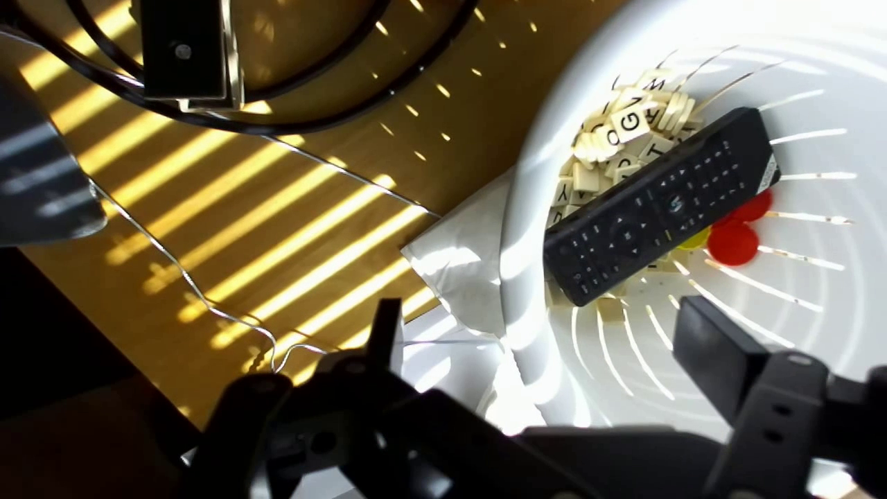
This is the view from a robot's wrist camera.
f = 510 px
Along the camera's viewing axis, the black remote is 31.7 cm out.
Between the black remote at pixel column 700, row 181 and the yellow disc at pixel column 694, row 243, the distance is 5.4 cm.
